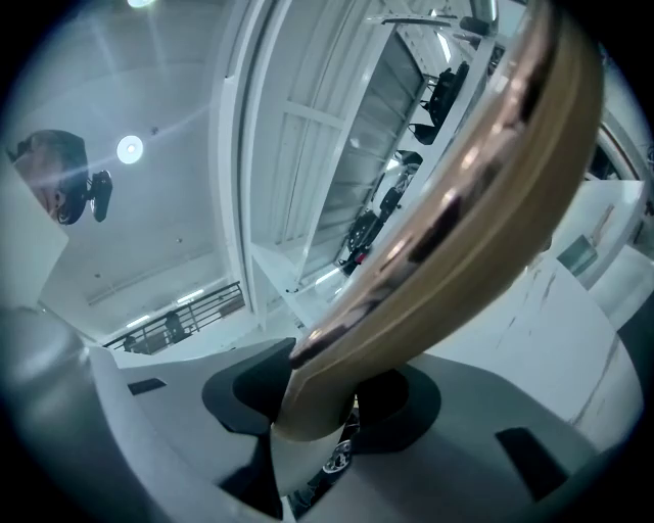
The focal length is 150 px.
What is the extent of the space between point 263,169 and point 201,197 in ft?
10.634

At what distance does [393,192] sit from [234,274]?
19.700 ft

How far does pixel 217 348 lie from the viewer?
3.267m

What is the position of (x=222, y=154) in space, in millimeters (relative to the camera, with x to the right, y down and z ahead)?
(-2206, -2280, 2523)

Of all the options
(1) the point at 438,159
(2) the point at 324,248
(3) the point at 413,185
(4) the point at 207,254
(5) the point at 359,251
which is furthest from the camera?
(4) the point at 207,254

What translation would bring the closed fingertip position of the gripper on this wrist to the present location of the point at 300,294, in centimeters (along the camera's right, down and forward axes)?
(-24.4, 27.5, 139.9)

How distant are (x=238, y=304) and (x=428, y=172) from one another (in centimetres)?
455.8

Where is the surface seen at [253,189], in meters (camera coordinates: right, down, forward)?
(-0.717, -0.720, 1.371)

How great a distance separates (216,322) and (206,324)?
9.66 inches

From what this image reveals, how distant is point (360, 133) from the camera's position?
2.312ft

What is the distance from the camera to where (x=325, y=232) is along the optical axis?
1.234 metres

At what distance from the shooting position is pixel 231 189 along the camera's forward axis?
1436 mm

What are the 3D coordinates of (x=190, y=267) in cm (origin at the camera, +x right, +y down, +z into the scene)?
(-463.5, 18.0, 428.6)

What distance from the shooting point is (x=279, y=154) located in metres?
1.517

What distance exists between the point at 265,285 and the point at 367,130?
106.66 inches

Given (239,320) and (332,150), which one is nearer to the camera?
(332,150)

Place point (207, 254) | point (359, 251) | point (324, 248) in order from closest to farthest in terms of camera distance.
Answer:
1. point (359, 251)
2. point (324, 248)
3. point (207, 254)

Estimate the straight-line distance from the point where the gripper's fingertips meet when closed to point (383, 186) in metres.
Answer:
0.801

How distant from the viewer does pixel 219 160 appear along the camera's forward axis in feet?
8.708

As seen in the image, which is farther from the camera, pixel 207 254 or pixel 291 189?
pixel 207 254

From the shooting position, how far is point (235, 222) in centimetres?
175.5

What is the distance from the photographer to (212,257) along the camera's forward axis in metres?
4.759

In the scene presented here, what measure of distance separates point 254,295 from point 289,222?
1531mm

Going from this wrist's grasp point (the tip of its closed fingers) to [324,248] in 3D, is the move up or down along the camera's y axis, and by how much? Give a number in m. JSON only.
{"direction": "up", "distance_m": 0.176}

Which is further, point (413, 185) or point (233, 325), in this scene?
point (233, 325)

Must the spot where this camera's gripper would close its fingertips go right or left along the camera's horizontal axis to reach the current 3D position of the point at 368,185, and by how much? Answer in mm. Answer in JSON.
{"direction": "right", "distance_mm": 358}

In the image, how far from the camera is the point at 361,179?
1074 mm
